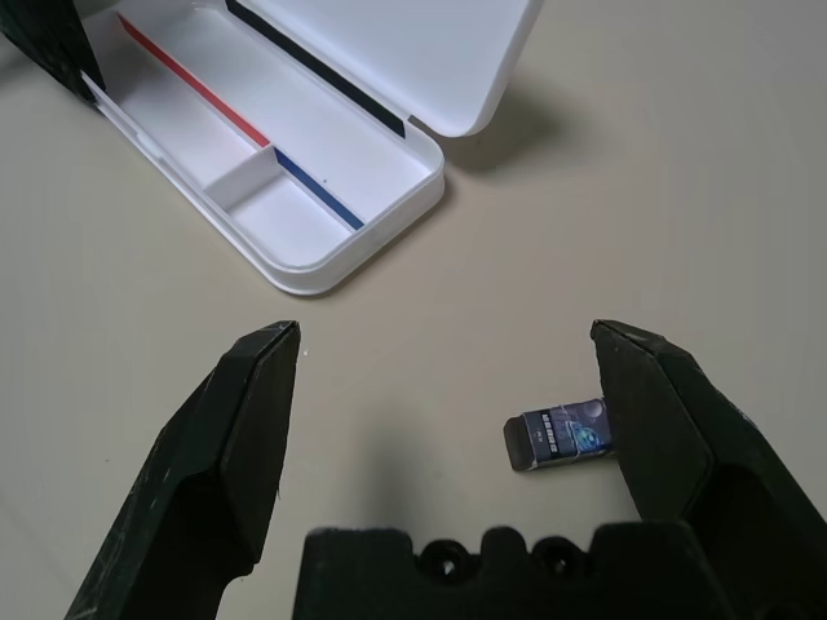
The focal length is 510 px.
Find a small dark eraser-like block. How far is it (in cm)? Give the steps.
Position in the image: (564, 433)
Edges: (552, 407), (563, 463)
Span in pixels = √((563 - 552)² + (463 - 407)²) = 57 px
Real span ≈ 1.7 cm
Distance = focal length · real span / span in pixels = 510 · 1.7 / 57 = 15.2 cm
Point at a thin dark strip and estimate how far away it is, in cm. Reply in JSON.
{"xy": [385, 116], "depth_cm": 22.0}
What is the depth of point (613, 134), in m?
0.216
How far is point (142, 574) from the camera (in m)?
0.063
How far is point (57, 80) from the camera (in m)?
0.247
